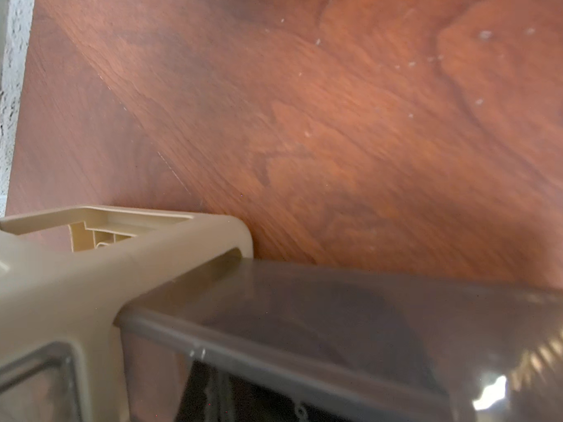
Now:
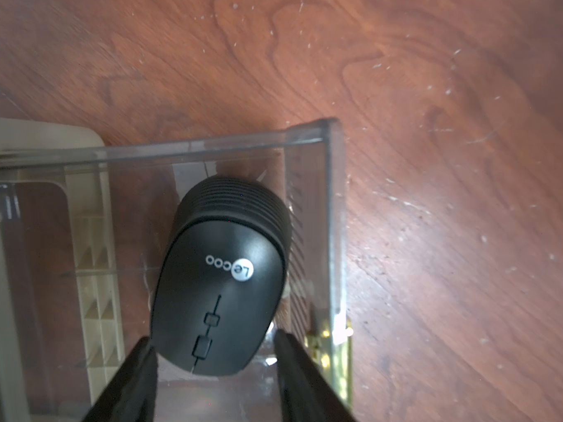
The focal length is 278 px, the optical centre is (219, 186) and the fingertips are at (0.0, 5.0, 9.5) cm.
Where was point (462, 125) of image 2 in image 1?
out of view
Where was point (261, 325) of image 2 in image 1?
out of view
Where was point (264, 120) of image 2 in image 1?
[540, 235]
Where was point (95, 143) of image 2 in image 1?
[239, 239]
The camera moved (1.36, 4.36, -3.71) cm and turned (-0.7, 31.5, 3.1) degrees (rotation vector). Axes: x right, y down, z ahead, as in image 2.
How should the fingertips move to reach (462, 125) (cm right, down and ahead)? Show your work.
Same point in image 1: out of view, so can't triangulate
Estimated depth ≈ 14.5 cm
Right of the camera ≈ 12.7 cm
Down from the camera ≈ -3.0 cm
From the fingertips = (right, down, depth) − fingertips = (12.7, -3.0, 14.5) − (0.0, 5.0, 9.5) = (12.7, -8.0, 5.0) cm
Is that point where the fingertips would close? no
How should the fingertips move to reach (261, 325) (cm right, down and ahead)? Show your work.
Same point in image 1: out of view, so can't triangulate
Estimated depth ≈ 10.8 cm
Right of the camera ≈ 1.7 cm
Down from the camera ≈ 5.0 cm
From the fingertips = (right, down, depth) − fingertips = (1.7, 5.0, 10.8) − (0.0, 5.0, 9.5) = (1.7, 0.0, 1.3) cm
Is that point where the fingertips would close? maybe
